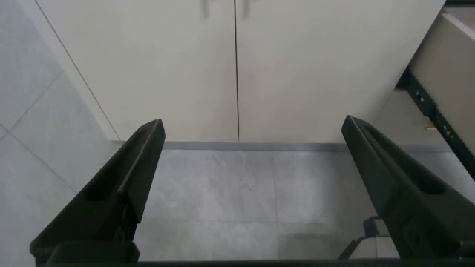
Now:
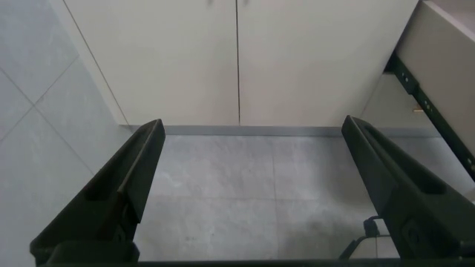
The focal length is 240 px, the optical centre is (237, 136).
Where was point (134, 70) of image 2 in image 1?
[124, 86]
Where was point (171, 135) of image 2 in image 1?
[167, 149]
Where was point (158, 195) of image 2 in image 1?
[152, 217]
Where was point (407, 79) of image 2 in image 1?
[422, 99]
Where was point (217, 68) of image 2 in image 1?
[214, 84]
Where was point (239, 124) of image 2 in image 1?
[238, 139]
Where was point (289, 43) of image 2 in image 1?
[293, 58]
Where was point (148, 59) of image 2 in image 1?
[139, 75]
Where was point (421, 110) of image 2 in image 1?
[435, 128]
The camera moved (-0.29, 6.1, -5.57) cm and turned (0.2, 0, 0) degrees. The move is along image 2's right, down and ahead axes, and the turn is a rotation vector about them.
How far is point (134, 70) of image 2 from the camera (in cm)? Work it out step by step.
Match in image 1: (124, 86)
Lens distortion: small
Without the rotation = (124, 86) rotated by (-0.2, 0, 0) degrees = (124, 87)
Disparity in y = 87 − 70 = 17 px
Pixels from centre = 87 − 136 = -49 px
Depth = (focal length × move down − pixels from centre × move ahead) / disparity = (240 × 6.1 − (-49) × (-5.57)) / 17 = (1464 − 272.93) / 17 = 1191.07 / 17 = 70.1 cm
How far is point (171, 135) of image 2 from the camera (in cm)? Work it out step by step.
Match in image 1: (167, 149)
Lens distortion: small
Without the rotation = (167, 149) rotated by (-0.2, 0, 0) degrees = (167, 150)
Disparity in y = 150 − 135 = 15 px
Pixels from centre = 150 − 136 = 14 px
Depth = (focal length × move down − pixels from centre × move ahead) / disparity = (240 × 6.1 − 14 × (-5.57)) / 15 = (1464 − (-77.98)) / 15 = 1541.98 / 15 = 102.8 cm
